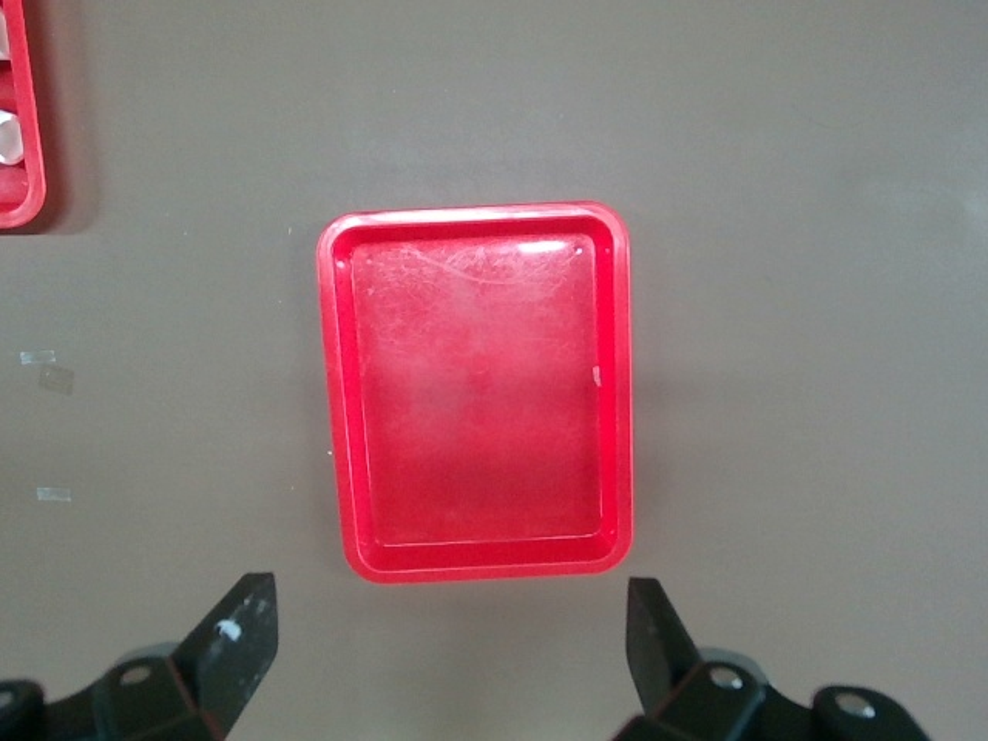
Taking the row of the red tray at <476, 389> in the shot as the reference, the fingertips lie below it.
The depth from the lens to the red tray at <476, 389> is 21.8in.
